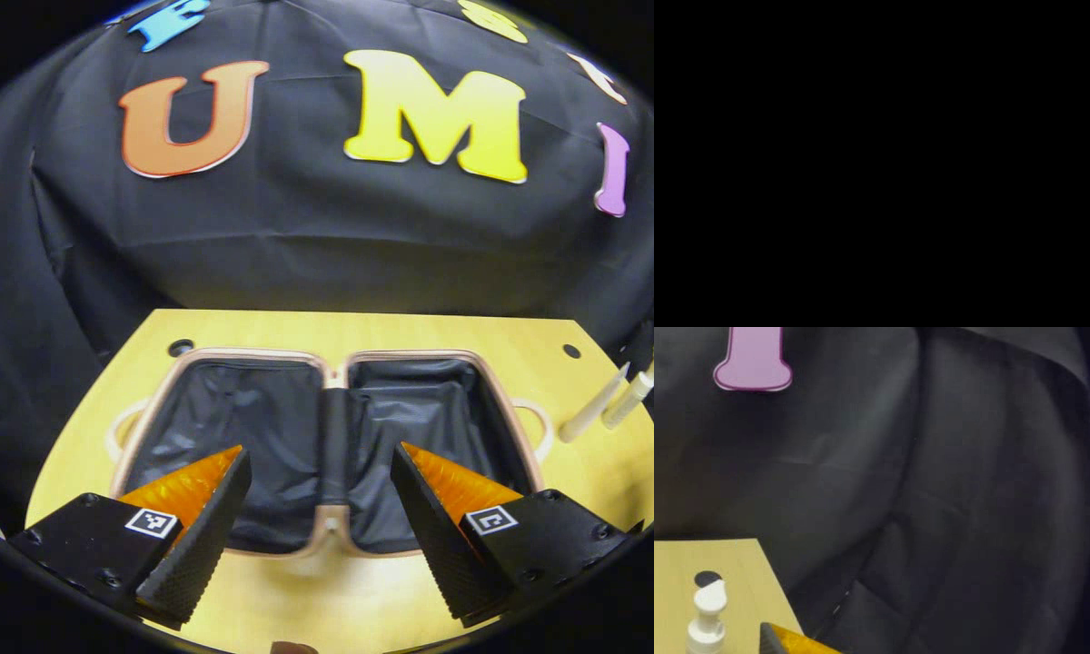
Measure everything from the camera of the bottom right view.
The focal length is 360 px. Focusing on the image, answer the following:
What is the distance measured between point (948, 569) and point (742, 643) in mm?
589

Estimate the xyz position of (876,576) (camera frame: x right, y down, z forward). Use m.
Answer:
(0.028, 0.290, 1.089)

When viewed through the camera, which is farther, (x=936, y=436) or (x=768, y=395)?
(x=936, y=436)

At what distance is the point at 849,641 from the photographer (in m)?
1.160

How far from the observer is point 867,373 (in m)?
0.823

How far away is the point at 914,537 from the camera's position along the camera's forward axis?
100.0 centimetres

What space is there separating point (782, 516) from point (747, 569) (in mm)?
182

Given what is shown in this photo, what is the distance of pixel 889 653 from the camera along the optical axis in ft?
3.430

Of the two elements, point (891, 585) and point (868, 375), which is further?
point (891, 585)

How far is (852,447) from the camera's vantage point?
865 millimetres

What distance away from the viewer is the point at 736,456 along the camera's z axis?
715 mm

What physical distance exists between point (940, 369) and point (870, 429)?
0.872 ft

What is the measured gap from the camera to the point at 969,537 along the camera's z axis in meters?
0.887

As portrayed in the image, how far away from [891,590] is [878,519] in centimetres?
24.8

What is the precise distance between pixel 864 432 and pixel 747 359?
34.2 centimetres

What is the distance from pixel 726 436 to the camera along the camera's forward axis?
26.96 inches

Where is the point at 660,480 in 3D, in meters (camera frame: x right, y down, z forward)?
(-0.434, -0.029, 0.644)

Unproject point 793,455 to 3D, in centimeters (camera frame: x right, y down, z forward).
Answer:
(-17.5, -9.1, 79.1)

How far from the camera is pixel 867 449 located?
885 mm

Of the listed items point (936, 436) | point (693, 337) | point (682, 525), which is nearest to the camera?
point (693, 337)

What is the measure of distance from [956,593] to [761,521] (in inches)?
22.15

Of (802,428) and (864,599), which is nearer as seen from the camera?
(802,428)

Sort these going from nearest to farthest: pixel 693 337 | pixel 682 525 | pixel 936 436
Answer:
pixel 693 337 < pixel 682 525 < pixel 936 436
